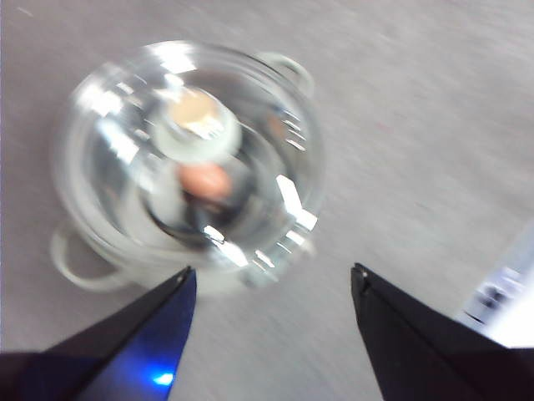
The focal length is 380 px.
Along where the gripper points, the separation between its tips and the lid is 190 millimetres.
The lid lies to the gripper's left.
